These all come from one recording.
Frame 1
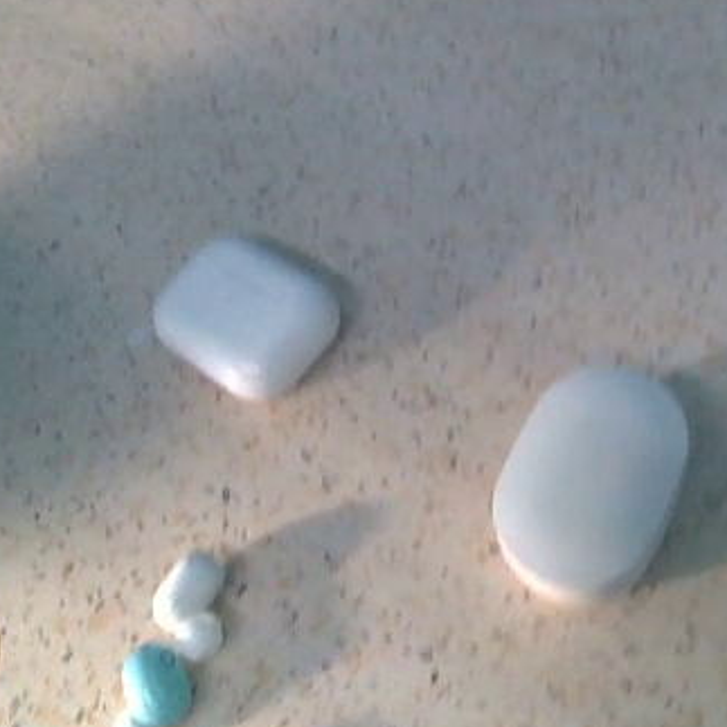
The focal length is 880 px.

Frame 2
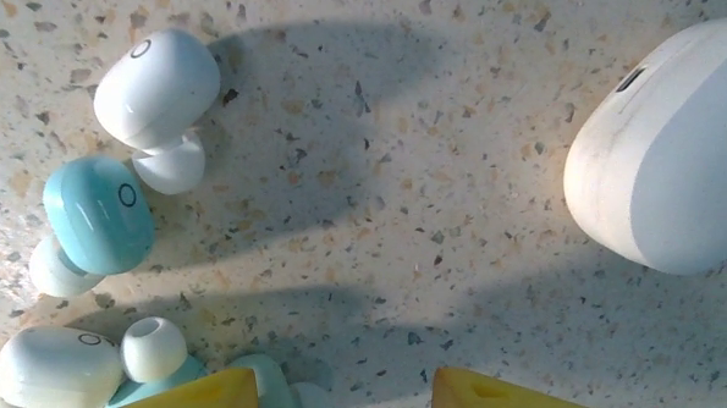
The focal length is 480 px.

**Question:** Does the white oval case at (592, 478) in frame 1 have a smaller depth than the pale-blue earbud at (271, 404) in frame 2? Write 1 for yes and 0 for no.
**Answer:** 0

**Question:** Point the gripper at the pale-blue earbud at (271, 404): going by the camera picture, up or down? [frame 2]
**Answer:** Down.

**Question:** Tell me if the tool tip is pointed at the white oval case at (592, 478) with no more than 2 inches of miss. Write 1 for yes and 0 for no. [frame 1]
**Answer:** 0

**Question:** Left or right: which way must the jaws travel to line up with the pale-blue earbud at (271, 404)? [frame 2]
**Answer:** Left.

